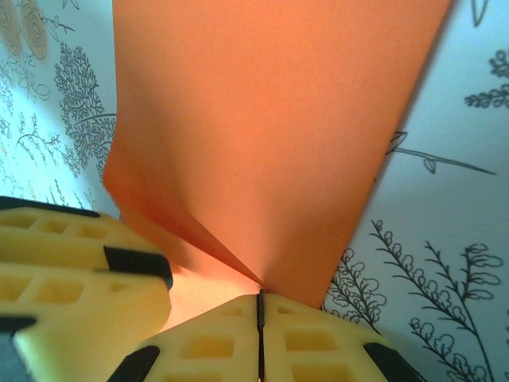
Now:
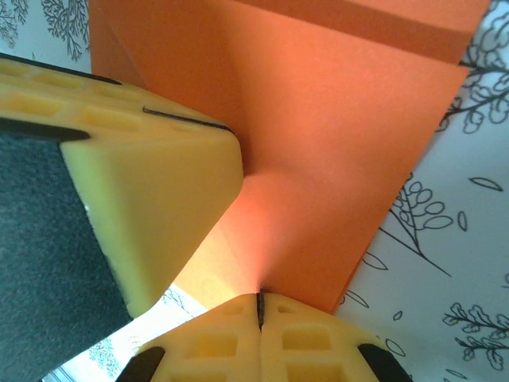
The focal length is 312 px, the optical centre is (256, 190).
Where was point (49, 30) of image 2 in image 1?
[100, 181]
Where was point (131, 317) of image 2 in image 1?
out of view
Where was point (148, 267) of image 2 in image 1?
out of view
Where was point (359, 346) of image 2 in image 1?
on the gripper
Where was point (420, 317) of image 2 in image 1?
out of view
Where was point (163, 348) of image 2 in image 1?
on the gripper
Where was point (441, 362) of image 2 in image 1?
out of view
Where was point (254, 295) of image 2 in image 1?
on the gripper
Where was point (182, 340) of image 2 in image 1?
on the gripper
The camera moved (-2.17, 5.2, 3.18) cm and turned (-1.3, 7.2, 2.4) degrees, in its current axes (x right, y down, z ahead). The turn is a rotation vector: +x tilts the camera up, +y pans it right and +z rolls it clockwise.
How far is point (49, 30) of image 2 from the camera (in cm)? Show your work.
In image 1: (100, 181)
Lens distortion: small
With the camera's turn undone = (100, 181) rotated by (1.3, -7.2, -2.4) degrees = (47, 181)
Parallax in y = 181 - 30 = 151 px
Pixels from centre = 181 - 190 = -9 px
Depth = (focal length × move down - pixels from centre × move ahead) / parallax = (312 × 5.2 - (-9) × 3.18) / 151 = (1622.4 - (-28.62)) / 151 = 1651.02 / 151 = 10.9 cm
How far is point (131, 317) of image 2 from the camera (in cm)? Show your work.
In image 1: out of view, so can't triangulate
Depth ≈ 5.7 cm
